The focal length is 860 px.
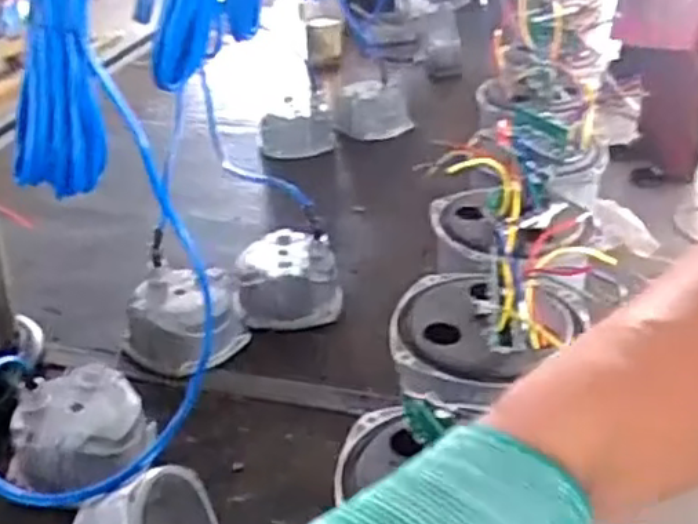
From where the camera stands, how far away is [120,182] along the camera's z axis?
135.0cm

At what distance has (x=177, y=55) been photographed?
3.040 ft

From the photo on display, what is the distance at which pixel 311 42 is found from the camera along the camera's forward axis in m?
2.138

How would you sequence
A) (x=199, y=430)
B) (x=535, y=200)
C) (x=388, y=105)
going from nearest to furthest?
(x=535, y=200) → (x=199, y=430) → (x=388, y=105)

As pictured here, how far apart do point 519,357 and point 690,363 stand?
10.90 inches

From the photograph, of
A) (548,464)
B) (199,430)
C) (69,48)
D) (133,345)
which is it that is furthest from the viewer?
(133,345)

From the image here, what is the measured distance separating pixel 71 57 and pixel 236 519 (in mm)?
423

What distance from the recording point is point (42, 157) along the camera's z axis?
68.7cm

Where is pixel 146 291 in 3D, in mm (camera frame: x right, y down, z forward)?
(-232, 34, 968)

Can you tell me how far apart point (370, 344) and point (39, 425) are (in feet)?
1.341

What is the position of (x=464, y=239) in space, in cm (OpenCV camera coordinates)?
(9.6, -1.9, 73.2)

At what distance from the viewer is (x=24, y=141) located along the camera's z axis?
0.676 meters

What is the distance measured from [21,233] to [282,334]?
466mm

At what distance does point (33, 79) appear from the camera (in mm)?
651

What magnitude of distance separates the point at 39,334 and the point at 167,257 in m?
0.188

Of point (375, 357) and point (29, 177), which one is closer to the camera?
point (29, 177)

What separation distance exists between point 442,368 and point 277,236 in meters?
0.538

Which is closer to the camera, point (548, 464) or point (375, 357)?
point (548, 464)

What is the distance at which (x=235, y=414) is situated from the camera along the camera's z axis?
889 mm

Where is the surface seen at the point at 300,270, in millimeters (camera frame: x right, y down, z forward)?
(-59, 11, 1023)

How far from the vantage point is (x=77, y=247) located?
124.2 centimetres

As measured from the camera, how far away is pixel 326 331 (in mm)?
1031

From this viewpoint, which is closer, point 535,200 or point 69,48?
point 69,48
